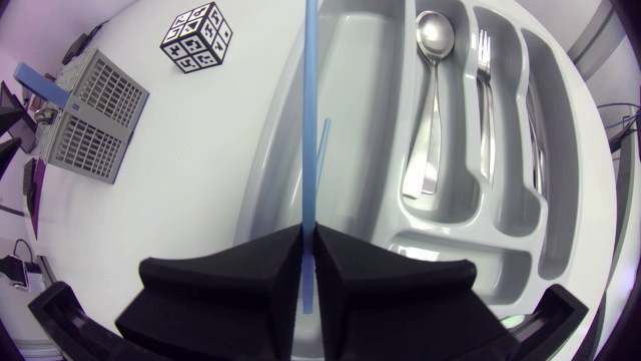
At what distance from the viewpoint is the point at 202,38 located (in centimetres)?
19.4

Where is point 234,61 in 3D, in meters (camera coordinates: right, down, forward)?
(-0.090, -0.126, 0.236)

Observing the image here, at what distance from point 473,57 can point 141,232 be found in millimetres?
385

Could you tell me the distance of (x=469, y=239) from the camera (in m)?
0.111

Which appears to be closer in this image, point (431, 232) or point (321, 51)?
point (431, 232)

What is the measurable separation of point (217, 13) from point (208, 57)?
0.059m

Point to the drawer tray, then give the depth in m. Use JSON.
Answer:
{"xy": [357, 110], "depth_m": 0.192}

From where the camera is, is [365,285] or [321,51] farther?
[321,51]

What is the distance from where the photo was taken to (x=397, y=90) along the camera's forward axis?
147 mm

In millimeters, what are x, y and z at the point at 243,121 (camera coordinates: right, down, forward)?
(-65, -45, 210)

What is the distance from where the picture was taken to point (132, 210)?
0.688 ft

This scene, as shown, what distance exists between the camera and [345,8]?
0.213 metres

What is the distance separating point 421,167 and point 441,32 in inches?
5.92

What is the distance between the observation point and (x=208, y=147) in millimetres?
209

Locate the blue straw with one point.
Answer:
(309, 100)

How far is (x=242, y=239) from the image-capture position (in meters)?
0.137

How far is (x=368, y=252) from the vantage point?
0.063m

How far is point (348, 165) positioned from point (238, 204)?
98mm

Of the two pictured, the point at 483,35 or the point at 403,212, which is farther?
the point at 483,35
